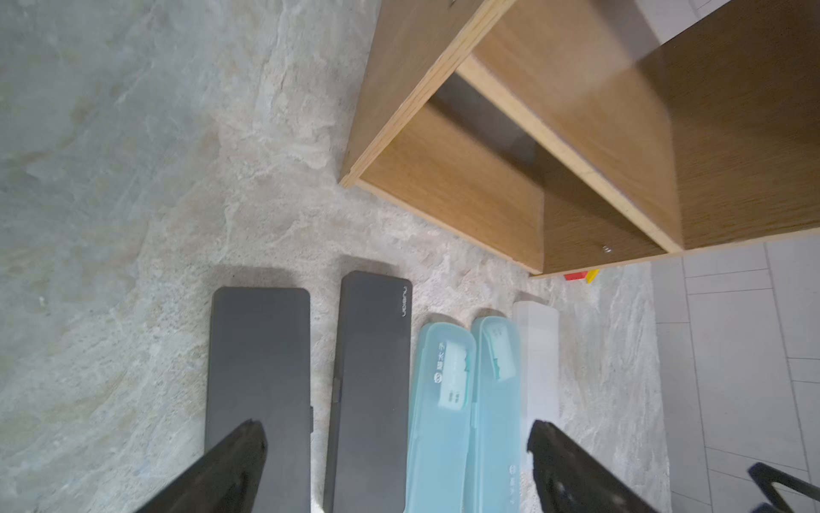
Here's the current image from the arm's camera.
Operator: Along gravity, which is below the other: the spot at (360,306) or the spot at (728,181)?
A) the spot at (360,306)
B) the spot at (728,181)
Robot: A
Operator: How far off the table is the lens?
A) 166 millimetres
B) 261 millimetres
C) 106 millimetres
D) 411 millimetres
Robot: B
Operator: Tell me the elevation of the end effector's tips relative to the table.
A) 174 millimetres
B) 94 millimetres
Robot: A
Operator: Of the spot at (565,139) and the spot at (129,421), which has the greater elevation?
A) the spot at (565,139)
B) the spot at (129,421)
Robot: A
